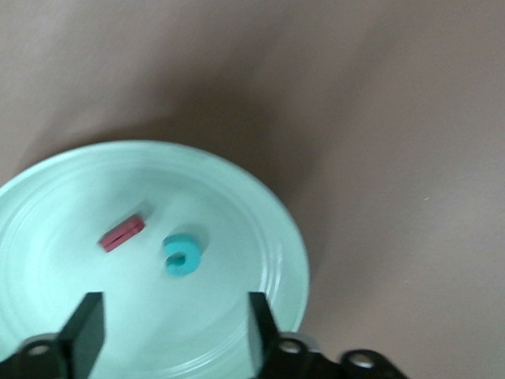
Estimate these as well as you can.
lateral move to align with the green plate at (x=29, y=299):
Left by 4 in.
the green plate at (x=29, y=299) offset from the fingertips along pointing direction:
2 in.
